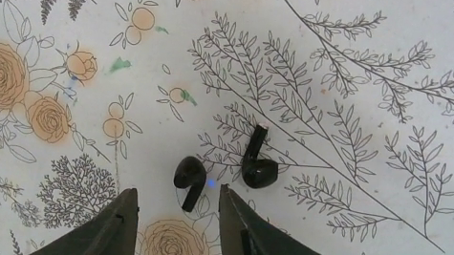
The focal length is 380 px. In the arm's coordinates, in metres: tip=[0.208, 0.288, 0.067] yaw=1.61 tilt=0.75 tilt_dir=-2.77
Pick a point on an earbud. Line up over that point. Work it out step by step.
Earbud: pixel (259, 173)
Spot straight below the gripper: (209, 167)
Error right in the image ≈ 0.027 m
Error up in the image ≈ 0.001 m
Image right, in the arm's axes = (cos(yaw), sin(yaw)) = (cos(1.61), sin(1.61)) = (-0.039, 0.999)
Image up, in the arm's axes = (-sin(yaw), cos(yaw)) = (-0.999, -0.039)
Move = error right · image right + error up · image up = 0.027 · (-0.039, 0.999) + 0.001 · (-0.999, -0.039) = (-0.002, 0.027) m
Target = tip + move = (0.208, 0.288) + (-0.002, 0.027) = (0.206, 0.315) m
Distance to move = √((-0.002)² + 0.027²) = 0.027 m
Lined up before moving (within 0.02 m)? 0.027 ≥ 0.02, so no
